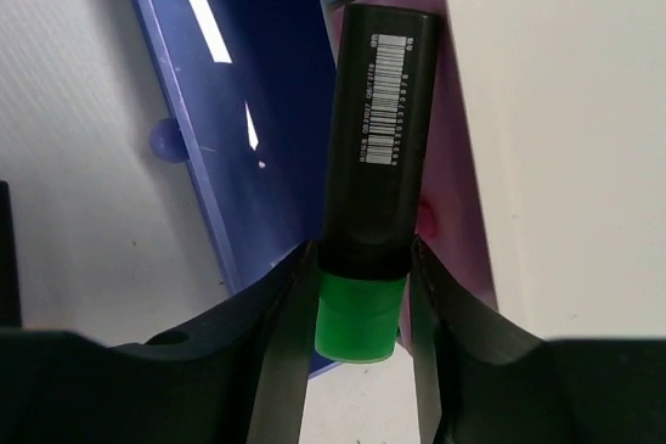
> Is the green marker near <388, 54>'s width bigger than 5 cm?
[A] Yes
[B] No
B
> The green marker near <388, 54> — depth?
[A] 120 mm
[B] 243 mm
A
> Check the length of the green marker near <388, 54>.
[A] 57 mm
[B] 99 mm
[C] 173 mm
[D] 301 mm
B
